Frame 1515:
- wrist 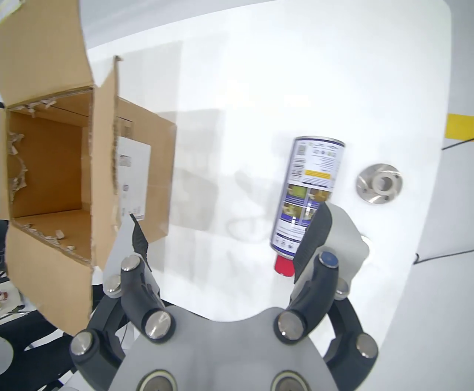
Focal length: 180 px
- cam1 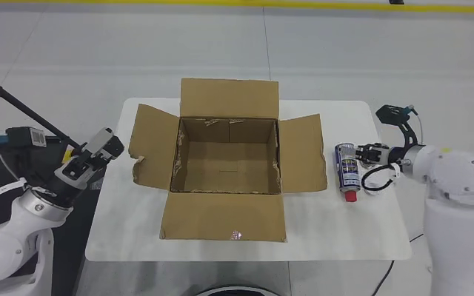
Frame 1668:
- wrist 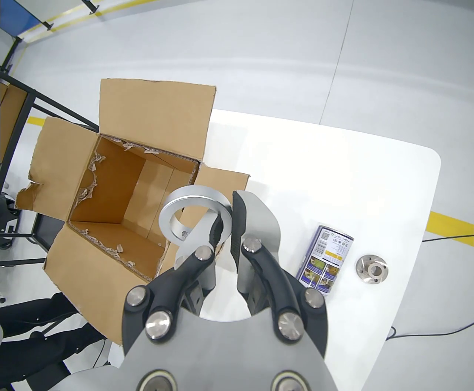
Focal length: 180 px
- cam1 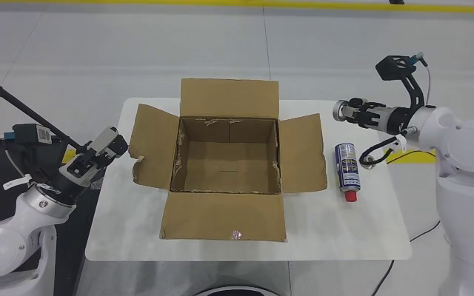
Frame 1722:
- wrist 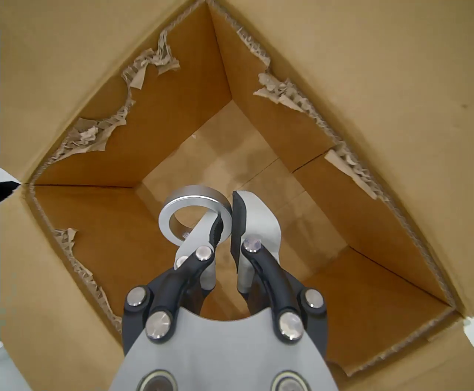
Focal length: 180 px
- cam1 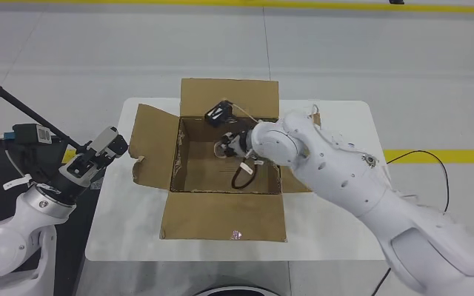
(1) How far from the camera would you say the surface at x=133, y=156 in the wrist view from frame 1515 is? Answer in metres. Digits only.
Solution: 0.265
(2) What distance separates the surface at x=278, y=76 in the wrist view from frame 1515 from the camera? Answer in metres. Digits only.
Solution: 0.280
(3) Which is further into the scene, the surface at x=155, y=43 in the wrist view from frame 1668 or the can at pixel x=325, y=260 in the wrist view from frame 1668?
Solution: surface at x=155, y=43 in the wrist view from frame 1668
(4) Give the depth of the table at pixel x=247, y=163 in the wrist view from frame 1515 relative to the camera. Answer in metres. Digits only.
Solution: 0.316
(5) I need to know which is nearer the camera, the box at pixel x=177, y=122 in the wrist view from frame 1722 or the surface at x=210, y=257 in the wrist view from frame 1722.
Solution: surface at x=210, y=257 in the wrist view from frame 1722
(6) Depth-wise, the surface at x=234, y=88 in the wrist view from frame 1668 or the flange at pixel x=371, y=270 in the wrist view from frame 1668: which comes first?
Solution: flange at pixel x=371, y=270 in the wrist view from frame 1668
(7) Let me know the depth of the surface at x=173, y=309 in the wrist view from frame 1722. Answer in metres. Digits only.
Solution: 0.062
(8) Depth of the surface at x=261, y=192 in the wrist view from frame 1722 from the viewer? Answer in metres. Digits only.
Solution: 0.278
